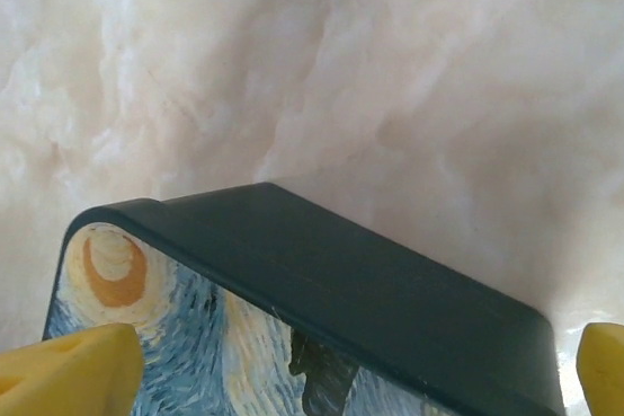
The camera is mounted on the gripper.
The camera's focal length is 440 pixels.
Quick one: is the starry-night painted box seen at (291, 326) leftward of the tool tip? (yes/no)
Yes.
